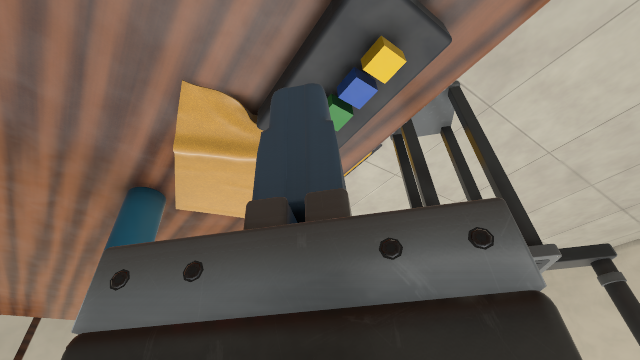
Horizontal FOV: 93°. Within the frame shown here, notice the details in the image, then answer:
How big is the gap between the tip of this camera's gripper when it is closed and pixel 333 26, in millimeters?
207

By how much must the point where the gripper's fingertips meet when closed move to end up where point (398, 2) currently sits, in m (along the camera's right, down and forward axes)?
(0.077, -0.138, 0.151)

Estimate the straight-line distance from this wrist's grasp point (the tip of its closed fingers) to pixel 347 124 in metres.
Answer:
0.275

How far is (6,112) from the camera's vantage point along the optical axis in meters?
0.400

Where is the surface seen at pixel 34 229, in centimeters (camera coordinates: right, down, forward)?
(-59.8, 10.4, 64.0)

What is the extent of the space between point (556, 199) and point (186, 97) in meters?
2.510

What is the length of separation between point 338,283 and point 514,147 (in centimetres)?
191.8

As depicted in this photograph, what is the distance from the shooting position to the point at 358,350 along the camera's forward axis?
0.171ft

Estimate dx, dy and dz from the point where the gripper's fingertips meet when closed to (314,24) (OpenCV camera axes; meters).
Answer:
(0.000, -0.143, 0.200)

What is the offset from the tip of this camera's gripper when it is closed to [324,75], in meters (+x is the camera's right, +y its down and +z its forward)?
(0.010, -0.091, 0.208)

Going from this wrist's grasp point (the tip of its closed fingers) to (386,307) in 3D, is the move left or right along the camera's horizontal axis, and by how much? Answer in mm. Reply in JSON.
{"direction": "right", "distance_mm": 18}

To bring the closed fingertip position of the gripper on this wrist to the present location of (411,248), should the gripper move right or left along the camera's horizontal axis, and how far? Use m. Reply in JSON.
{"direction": "right", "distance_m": 0.024}

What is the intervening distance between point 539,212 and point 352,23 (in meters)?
2.553

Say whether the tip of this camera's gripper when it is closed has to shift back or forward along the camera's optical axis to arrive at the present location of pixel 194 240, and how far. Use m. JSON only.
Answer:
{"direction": "back", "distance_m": 0.057}

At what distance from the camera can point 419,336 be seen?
0.052 m

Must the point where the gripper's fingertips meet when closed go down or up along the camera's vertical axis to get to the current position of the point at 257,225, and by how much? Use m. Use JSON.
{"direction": "down", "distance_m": 0.036}

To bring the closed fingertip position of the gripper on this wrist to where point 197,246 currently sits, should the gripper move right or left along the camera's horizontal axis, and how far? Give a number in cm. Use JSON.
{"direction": "left", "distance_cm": 2.3}

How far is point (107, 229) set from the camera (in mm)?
655

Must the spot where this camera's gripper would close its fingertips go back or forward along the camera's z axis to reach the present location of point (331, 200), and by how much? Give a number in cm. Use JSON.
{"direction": "back", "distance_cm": 5.1}

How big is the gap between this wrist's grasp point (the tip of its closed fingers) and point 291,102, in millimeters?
21
